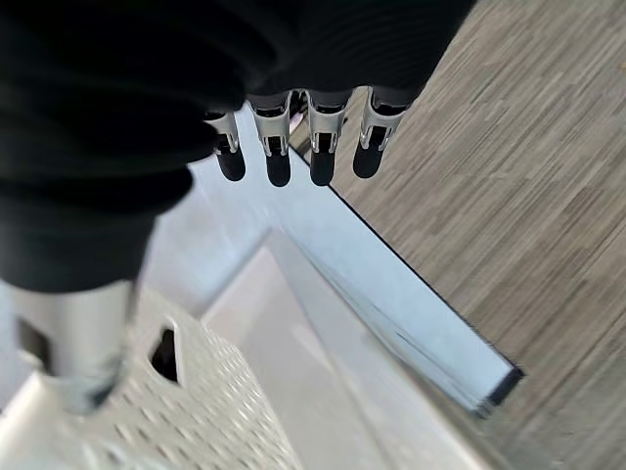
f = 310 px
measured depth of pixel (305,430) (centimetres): 23.6
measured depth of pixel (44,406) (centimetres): 8.3
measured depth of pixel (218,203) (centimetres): 47.7
